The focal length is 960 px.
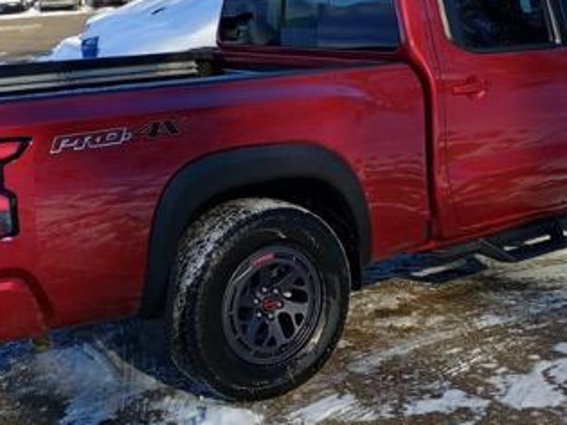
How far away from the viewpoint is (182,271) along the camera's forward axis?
384cm

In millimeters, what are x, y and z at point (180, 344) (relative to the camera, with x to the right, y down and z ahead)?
(-415, 534, 3912)

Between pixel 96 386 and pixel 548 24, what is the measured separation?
2.89m

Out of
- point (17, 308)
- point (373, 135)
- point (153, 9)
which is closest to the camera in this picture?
point (17, 308)

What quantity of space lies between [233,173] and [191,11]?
1358 centimetres

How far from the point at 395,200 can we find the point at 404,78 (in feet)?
1.84

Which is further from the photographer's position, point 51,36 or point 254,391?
point 51,36

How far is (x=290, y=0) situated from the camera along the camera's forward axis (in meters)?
5.28

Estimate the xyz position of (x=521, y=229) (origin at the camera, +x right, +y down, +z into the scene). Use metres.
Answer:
(1.24, 0.09, 4.98)

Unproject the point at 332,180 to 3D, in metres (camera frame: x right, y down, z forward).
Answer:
(0.21, -0.14, 4.15)

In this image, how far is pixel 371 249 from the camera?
14.6 ft

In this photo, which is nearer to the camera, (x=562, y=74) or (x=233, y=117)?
(x=233, y=117)

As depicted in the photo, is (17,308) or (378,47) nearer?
(17,308)

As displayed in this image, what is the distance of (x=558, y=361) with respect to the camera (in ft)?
14.5

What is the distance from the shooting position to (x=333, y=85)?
4.12 m

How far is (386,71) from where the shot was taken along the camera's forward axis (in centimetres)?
428

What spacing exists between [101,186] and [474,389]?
1.83 m

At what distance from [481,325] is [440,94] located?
1252mm

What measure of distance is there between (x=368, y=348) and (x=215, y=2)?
13.6 metres

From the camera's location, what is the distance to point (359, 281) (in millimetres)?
4510

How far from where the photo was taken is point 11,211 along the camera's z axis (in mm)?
3422

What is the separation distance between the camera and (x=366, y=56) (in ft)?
15.2

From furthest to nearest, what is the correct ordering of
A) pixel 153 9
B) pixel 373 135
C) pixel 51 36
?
1. pixel 51 36
2. pixel 153 9
3. pixel 373 135
